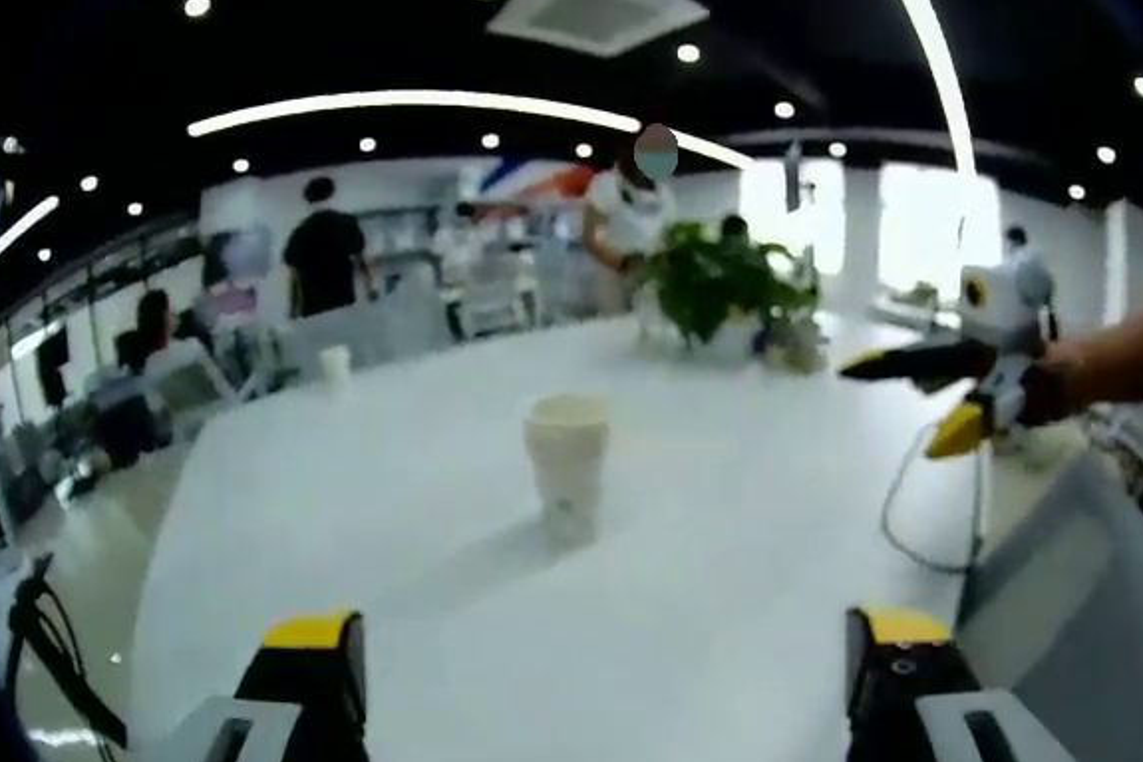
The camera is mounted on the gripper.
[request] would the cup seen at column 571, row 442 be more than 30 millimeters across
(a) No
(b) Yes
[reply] b
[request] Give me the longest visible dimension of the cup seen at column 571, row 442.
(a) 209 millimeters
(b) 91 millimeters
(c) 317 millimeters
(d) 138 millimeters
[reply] d
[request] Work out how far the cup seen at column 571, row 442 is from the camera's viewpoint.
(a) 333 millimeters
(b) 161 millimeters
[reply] a
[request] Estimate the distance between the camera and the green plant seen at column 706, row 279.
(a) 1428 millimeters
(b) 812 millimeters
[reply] b
